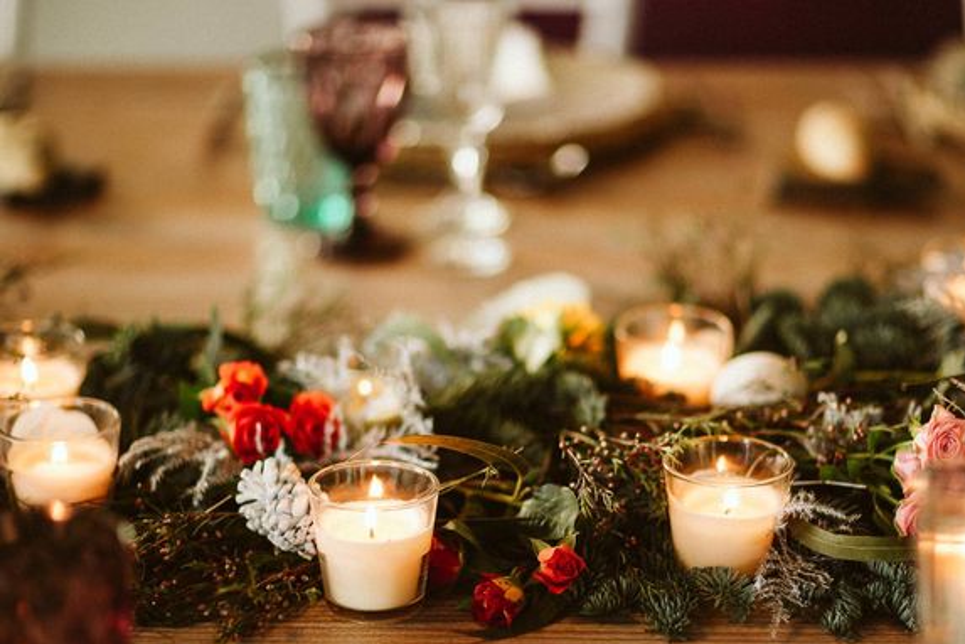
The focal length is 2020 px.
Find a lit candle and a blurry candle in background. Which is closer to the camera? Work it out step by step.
Lit candle: pixel (374, 533), depth ≈ 93.3 cm
Blurry candle in background: pixel (672, 349), depth ≈ 110.8 cm
Depths: 93.3 < 110.8
Closer to the camera: lit candle
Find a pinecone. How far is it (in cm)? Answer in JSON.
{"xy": [278, 504], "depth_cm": 94.5}
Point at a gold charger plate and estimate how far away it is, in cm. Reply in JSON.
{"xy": [561, 117], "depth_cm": 157.6}
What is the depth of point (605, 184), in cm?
154.4
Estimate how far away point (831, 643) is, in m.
0.919
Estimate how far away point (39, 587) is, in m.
0.786
